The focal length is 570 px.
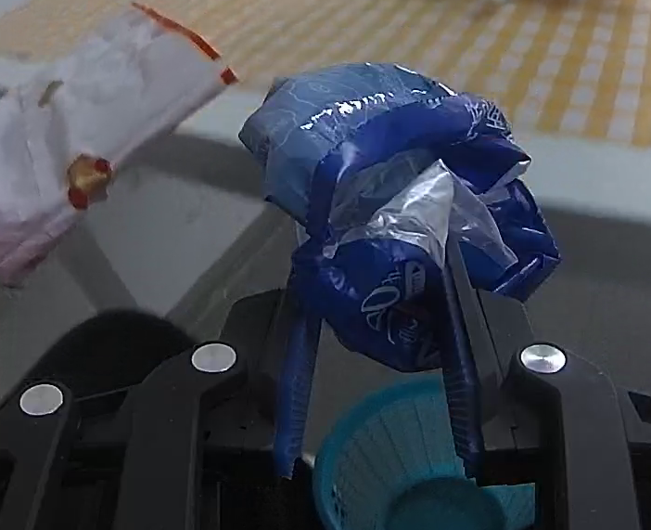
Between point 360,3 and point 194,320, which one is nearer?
point 360,3

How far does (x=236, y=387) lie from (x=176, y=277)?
1.077 m

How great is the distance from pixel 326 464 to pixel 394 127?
2.070 feet

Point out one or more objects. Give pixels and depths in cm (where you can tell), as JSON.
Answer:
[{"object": "scrunched blue plastic wrapper", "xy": [398, 197], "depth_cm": 11.4}, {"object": "teal mesh basket", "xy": [427, 493]}, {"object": "white bag", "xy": [72, 148]}]

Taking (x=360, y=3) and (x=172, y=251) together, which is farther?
(x=172, y=251)

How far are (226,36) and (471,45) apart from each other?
0.174m

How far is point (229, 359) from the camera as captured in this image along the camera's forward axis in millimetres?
84

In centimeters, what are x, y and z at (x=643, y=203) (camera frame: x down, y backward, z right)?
(-1.7, -18.2, 11.3)

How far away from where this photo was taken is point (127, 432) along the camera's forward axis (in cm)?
7.5

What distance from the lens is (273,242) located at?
4.219 ft

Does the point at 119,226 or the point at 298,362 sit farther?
the point at 119,226

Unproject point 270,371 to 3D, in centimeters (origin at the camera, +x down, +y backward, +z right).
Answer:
(1.6, -8.4, -0.8)

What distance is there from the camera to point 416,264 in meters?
0.100

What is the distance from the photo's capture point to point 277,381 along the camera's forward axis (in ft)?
0.270

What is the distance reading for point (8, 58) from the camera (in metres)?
0.454

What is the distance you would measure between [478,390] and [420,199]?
47 mm

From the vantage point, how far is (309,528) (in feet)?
2.112

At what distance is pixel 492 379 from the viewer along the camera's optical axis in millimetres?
80
